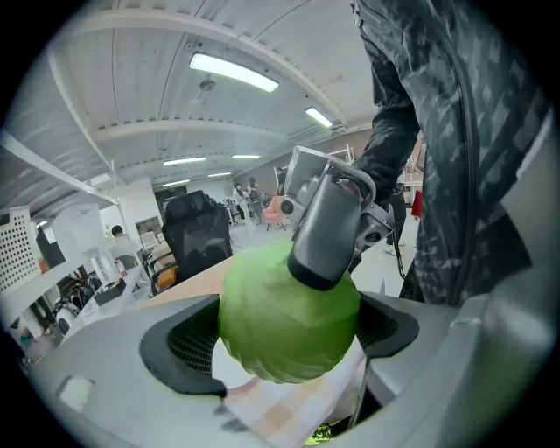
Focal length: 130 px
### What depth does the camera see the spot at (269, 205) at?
12.2 ft

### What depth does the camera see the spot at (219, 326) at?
0.3 ft

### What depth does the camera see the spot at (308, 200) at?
0.5 ft

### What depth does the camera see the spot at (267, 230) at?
12.4 ft

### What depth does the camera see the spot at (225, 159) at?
14.9 ft

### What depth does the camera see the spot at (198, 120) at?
6.8 ft

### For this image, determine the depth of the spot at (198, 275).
1.6 ft

